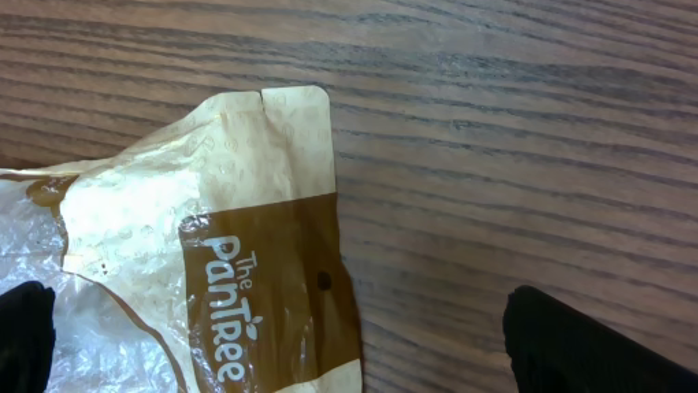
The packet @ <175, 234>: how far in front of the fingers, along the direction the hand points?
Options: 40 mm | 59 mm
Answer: 59 mm
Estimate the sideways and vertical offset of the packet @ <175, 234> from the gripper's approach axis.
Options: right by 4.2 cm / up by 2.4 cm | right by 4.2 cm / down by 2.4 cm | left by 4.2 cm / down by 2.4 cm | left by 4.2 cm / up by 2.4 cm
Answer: left by 4.2 cm / down by 2.4 cm
